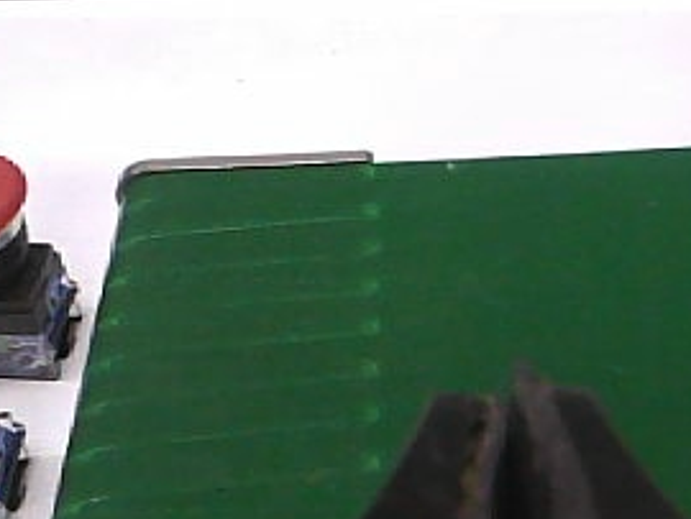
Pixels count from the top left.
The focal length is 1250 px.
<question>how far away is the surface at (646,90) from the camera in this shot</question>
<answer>51.3 cm.</answer>
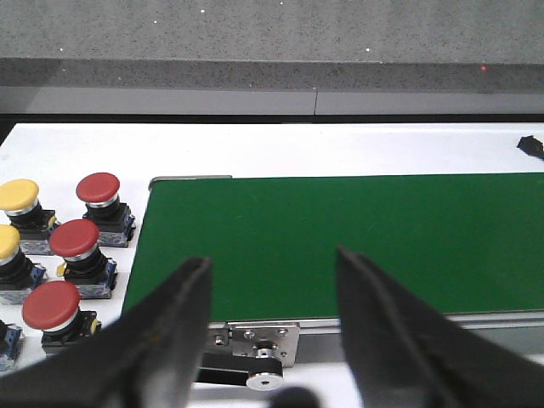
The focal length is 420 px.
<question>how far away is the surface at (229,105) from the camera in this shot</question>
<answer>57.7 cm.</answer>
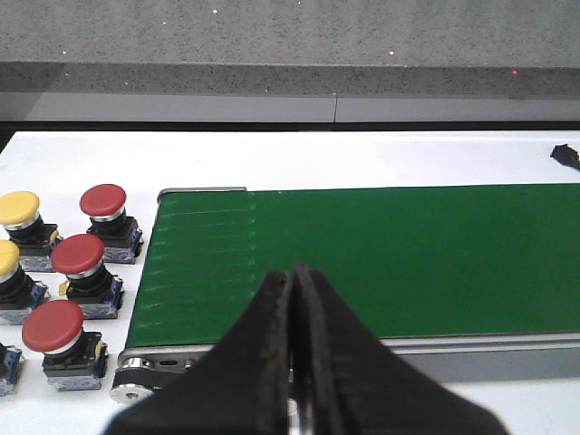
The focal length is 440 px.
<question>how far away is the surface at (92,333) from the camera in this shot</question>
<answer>33.5 cm.</answer>
